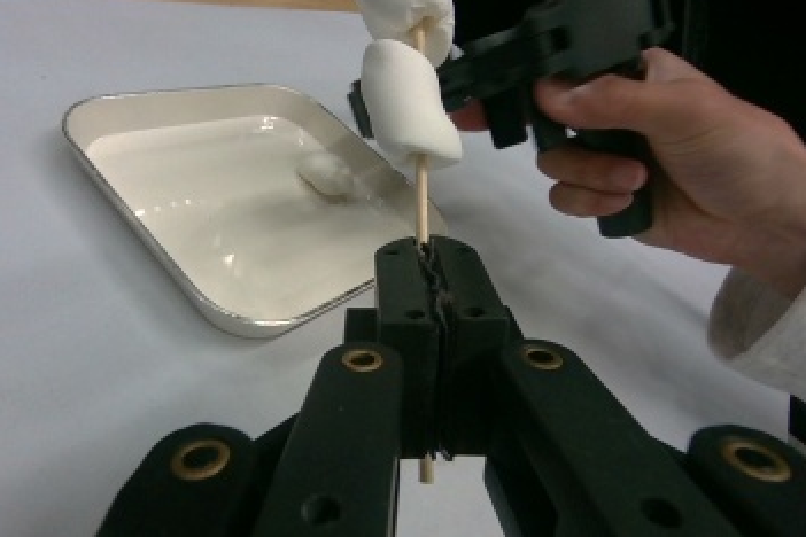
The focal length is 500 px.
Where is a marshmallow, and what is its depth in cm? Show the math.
Position in the image: (412, 127)
Endpoints: (370, 118), (439, 93)
Size in pixels = √((439 - 370)² + (118 - 93)²) = 73 px
Real size ≈ 1.9 cm
Distance from the camera = focal length × real size / size in pixels = 500 × 1.9 / 73 = 13.0 cm
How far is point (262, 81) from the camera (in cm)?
34.5
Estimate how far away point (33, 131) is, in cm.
22.8
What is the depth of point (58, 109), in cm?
24.5
